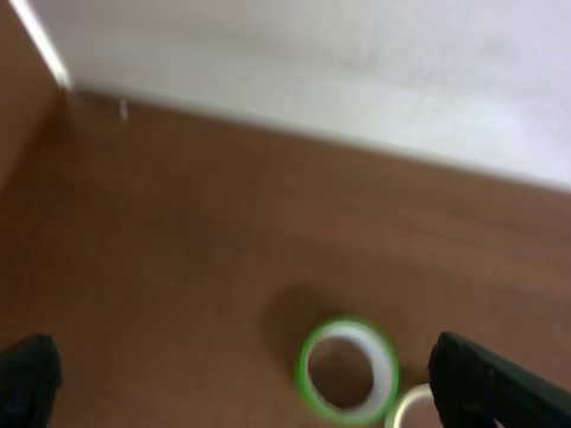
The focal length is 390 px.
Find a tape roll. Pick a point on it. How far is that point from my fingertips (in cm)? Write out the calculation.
Where the fingertips would meet: at (243, 351), depth ≈ 9.5 cm
Tape roll: at (350, 328), depth ≈ 37.6 cm
Ahead = object depth - fingertip depth = 37.6 - 9.5 = 28.1 cm
Right of the fingertips ≈ 10.1 cm
Down from the fingertips ≈ 7.8 cm
Total distance = sqrt(ahead^2 + right^2 + down^2) = sqrt(28.1^2 + 10.1^2 + 7.8^2) = 30.9 cm
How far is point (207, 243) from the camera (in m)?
0.46
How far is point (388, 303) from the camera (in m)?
0.43
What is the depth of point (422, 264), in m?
0.45
